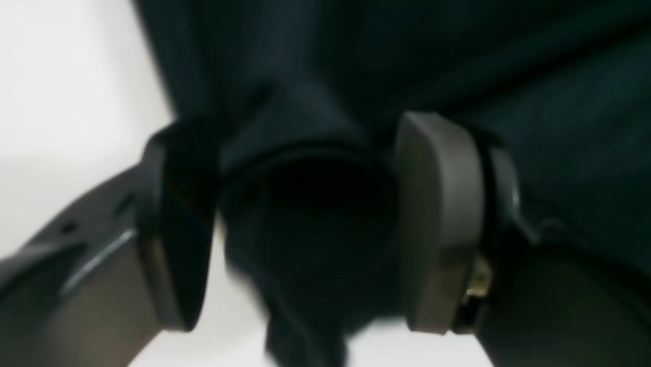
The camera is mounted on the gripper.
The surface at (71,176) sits one hundred eighty-three millimetres from the camera.
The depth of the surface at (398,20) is one hundred forty-two millimetres.
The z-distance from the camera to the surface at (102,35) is one hundred sixty-eight millimetres.
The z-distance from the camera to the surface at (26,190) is one hundred eighty-eight millimetres.
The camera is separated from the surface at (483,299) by ninety millimetres.
